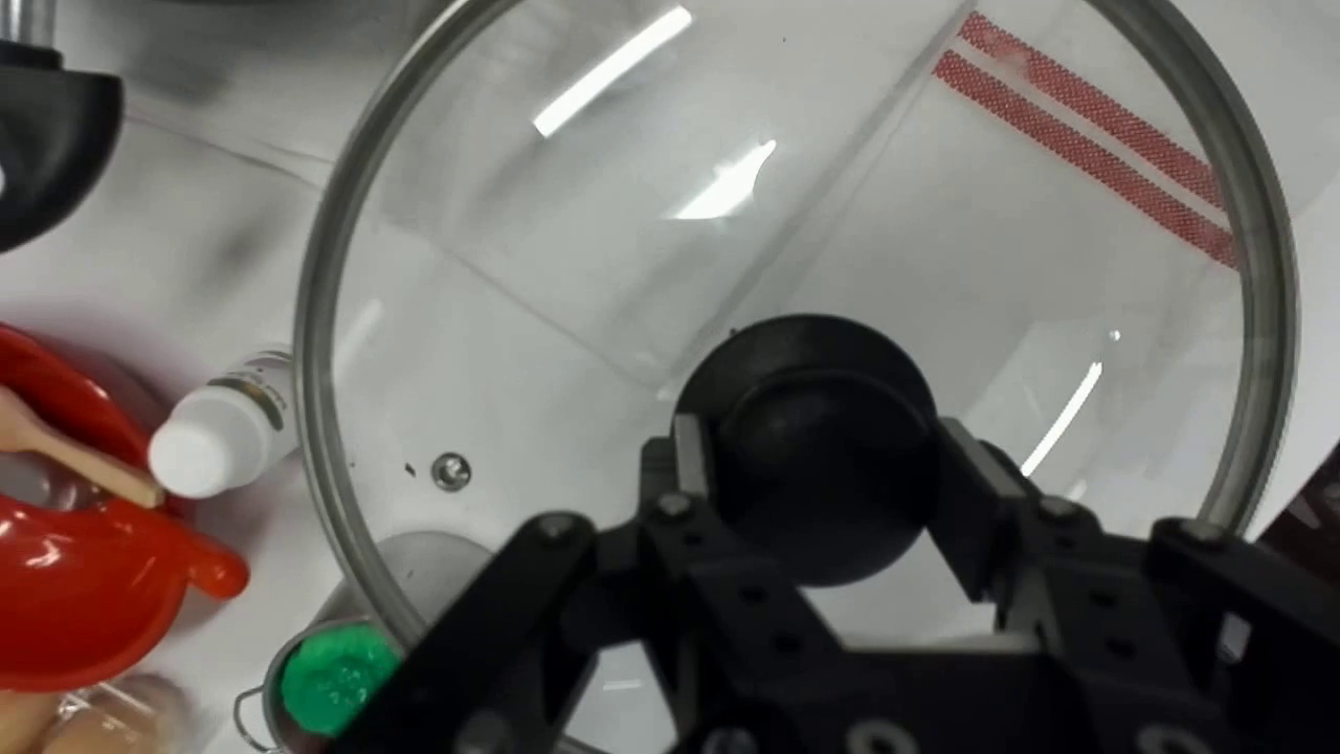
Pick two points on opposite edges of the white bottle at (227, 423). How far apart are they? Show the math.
True span ~ 3.9 cm
Edges: (204, 384), (259, 478)
Apparent span = sqrt((259 - 204)**2 + (478 - 384)**2) = 109 px
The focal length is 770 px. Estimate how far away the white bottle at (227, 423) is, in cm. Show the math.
Distance = focal length * true span / apparent span = 770 * 3.9 / 109 = 27.6 cm
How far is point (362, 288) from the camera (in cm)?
31.3
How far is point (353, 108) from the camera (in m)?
0.286
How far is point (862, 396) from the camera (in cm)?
14.8
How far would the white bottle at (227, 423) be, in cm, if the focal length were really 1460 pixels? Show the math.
Distance = focal length * true span / apparent span = 1460 * 3.9 / 109 = 52.2 cm
